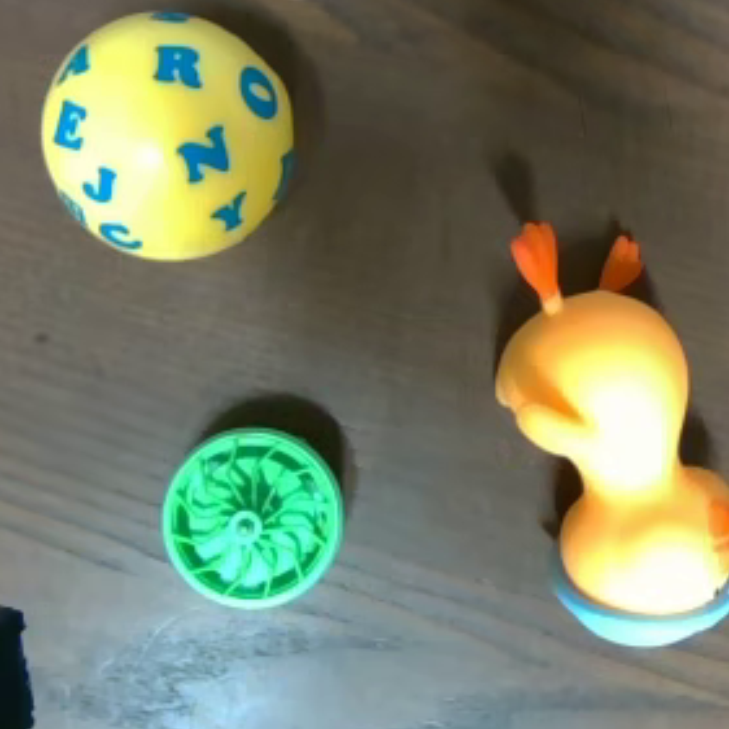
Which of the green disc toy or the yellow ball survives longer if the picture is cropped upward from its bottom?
the yellow ball

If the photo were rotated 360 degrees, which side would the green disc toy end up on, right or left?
left

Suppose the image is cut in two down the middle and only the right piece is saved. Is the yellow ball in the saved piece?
no

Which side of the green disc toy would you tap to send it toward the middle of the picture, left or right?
left

